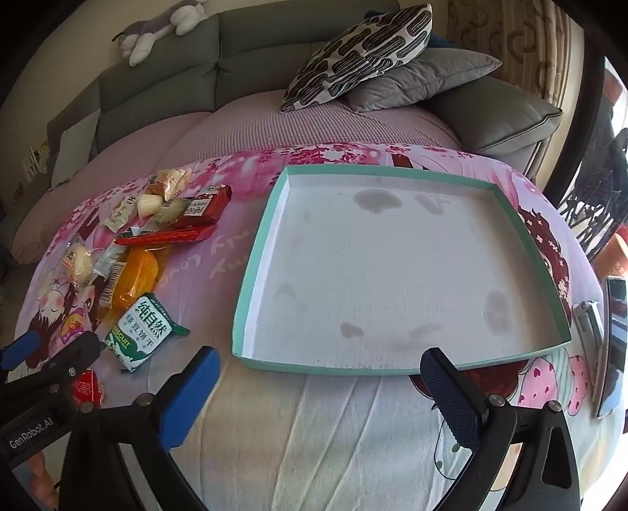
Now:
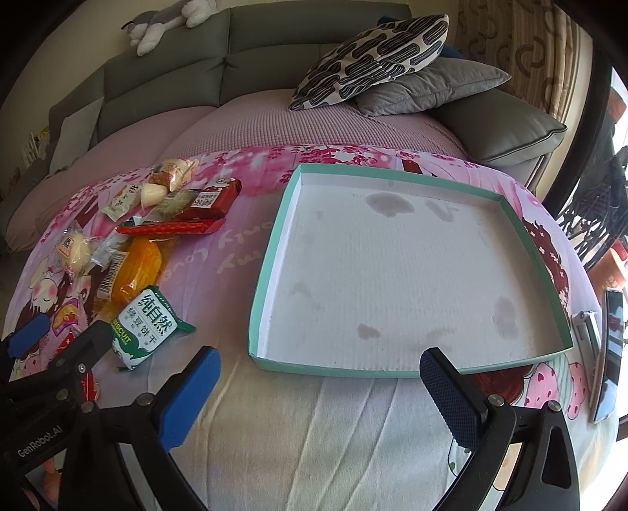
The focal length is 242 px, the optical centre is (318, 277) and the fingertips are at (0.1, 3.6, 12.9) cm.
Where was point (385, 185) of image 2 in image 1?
[373, 181]
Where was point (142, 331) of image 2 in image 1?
[140, 335]
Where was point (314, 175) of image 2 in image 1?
[301, 177]
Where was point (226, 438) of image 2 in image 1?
[218, 433]
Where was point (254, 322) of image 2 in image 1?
[239, 323]
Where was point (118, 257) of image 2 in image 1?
[117, 267]
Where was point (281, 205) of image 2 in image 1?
[266, 209]
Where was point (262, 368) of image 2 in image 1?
[249, 367]
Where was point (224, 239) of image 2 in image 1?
[216, 245]
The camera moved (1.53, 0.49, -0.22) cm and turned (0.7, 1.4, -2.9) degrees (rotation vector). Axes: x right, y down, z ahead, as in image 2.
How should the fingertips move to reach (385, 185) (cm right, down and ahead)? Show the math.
Same point in image 1: (373, 181)
Lens distortion: too large to triangulate
Depth by eye: about 28.0 cm
Right of the camera: about 8.4 cm
Down from the camera: about -11.6 cm
From the fingertips = (right, down, depth) - fingertips = (8.4, -11.6, 28.0) - (0.1, 3.6, 12.9) = (8.3, -15.2, 15.1) cm
Between the fingers? no
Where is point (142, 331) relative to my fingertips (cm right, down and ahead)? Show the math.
Same point in image 1: (140, 335)
Lens distortion: too large to triangulate
Depth by eye: about 14.8 cm
Right of the camera: about -13.6 cm
Down from the camera: about 4.2 cm
From the fingertips = (right, down, depth) - fingertips = (-13.6, 4.2, 14.8) - (0.1, 3.6, 12.9) = (-13.7, 0.6, 1.9) cm
Between the fingers? no
